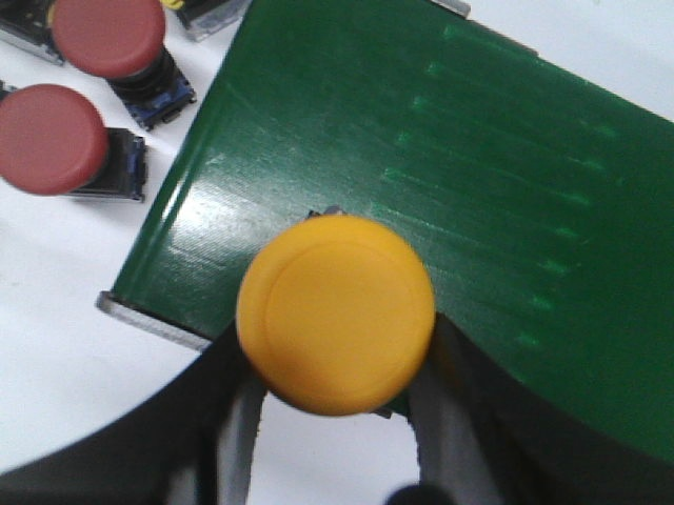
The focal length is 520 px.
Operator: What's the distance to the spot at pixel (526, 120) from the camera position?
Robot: Approximately 8.0 inches.
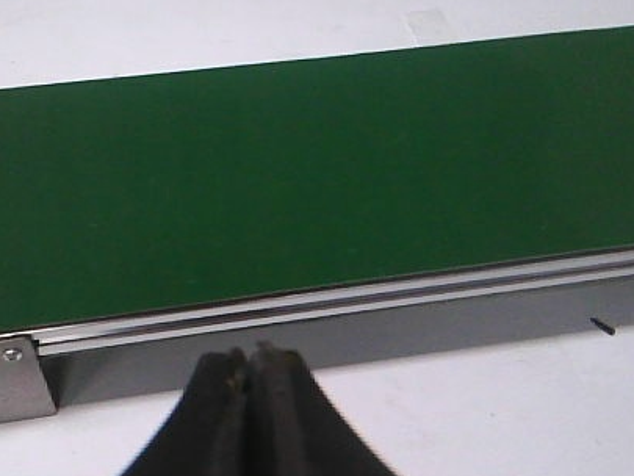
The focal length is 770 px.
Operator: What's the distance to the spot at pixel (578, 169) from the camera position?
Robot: Approximately 15.1 inches.
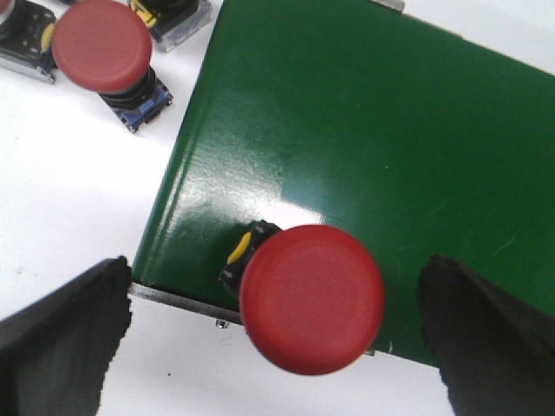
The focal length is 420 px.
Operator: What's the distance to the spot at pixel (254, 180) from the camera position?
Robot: Approximately 7.3 inches.
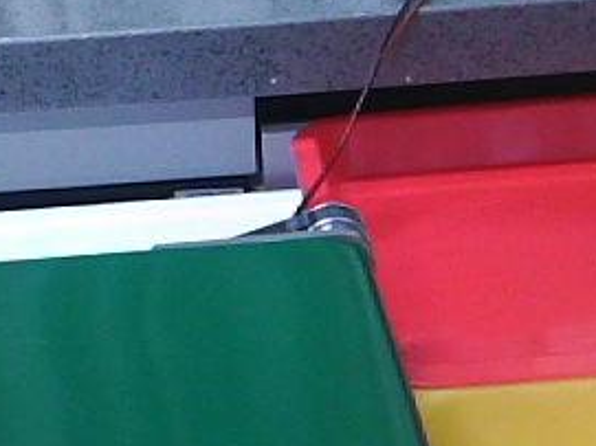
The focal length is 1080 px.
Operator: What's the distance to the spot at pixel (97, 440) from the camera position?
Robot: Approximately 11.5 inches.
